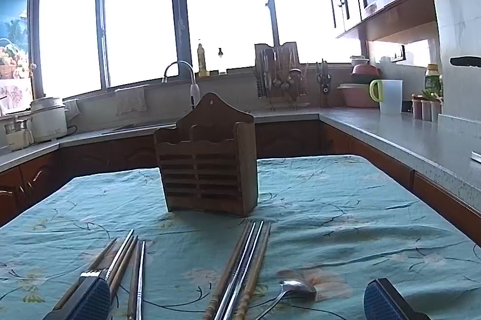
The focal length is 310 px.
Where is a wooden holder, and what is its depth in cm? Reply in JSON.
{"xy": [208, 156], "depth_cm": 43.9}
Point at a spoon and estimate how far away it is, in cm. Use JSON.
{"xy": [291, 287], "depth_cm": 27.0}
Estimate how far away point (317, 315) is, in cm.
23.1
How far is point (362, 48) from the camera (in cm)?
188.8
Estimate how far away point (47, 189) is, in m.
1.411
